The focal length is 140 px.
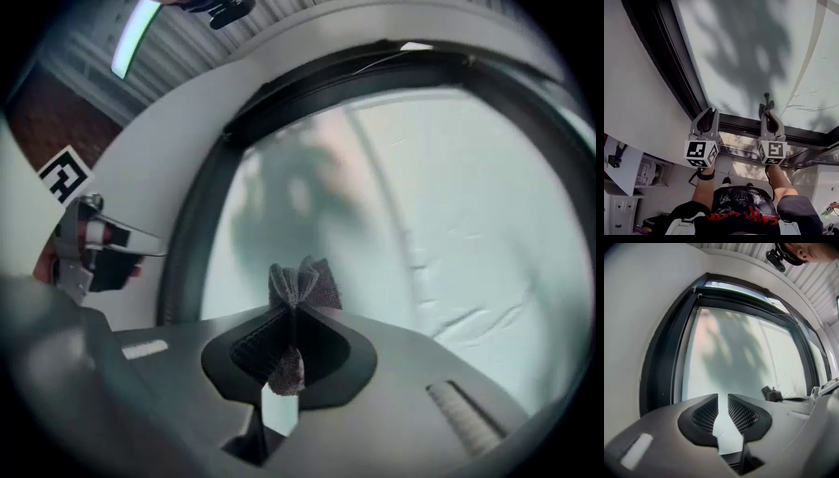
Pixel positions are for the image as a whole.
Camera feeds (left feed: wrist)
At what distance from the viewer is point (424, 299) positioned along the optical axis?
0.11 m

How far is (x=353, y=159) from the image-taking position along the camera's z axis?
0.23 meters

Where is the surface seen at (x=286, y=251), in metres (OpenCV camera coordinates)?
(-0.019, 0.023, 0.221)

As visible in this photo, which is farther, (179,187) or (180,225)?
(179,187)

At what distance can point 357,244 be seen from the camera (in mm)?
173

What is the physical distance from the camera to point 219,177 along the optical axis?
1.293 feet

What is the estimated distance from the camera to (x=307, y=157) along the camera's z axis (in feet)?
0.94

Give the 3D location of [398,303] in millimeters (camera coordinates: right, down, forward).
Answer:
(109, 71, 126)

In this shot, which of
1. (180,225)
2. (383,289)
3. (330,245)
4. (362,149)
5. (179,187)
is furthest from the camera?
(179,187)

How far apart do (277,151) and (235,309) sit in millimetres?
399

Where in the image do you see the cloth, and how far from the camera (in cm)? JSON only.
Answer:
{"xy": [303, 283], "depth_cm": 11.1}

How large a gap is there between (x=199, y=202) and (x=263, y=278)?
280 mm

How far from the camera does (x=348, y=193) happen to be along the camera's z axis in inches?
8.11

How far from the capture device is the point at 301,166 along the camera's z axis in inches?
11.17

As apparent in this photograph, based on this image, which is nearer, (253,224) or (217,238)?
(253,224)

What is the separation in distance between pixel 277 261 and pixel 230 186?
338 millimetres

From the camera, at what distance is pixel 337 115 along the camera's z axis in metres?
0.30

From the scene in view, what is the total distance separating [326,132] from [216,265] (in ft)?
1.37
